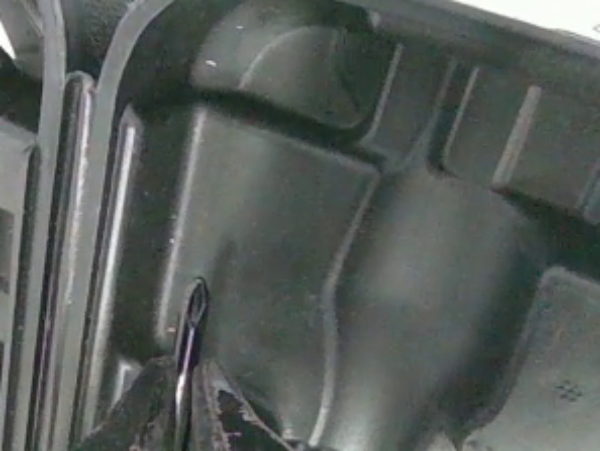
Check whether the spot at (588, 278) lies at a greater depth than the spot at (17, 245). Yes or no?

No.

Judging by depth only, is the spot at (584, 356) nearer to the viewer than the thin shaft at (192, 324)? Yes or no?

Yes.

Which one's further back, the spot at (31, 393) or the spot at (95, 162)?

The spot at (31, 393).

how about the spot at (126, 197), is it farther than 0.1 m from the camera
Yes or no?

Yes.

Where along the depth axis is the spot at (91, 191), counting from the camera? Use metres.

Approx. 0.148 m.

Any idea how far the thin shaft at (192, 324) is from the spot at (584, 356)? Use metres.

Approx. 0.067 m.

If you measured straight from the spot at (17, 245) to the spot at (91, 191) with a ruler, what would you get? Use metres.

Approx. 0.022 m.

